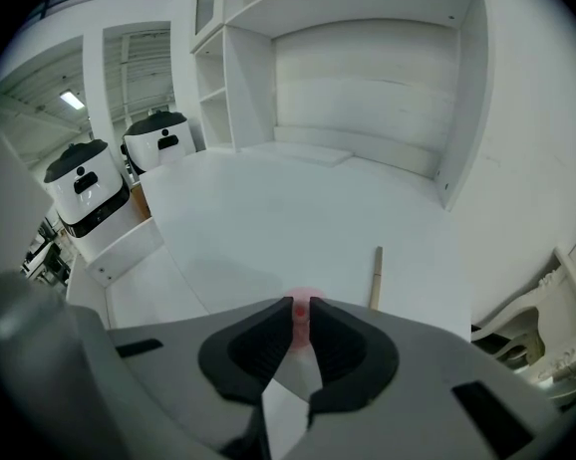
Operator: The stick near (375, 278) and the point at (228, 169): how much farther off is the second one? In mm, please.
Robot: 260 mm
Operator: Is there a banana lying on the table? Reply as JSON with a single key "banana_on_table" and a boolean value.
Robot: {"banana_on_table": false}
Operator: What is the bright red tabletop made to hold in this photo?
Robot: The tabletop is white, not bright red.
Operator: depth of the point at (172, 249)
In mm, please.
Robot: 174 mm
Operator: If I drew a straight line from the stick near (375, 278) to the point at (325, 184), how long would it be? In mm, please.
Robot: 216 mm
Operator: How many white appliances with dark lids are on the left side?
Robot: Two
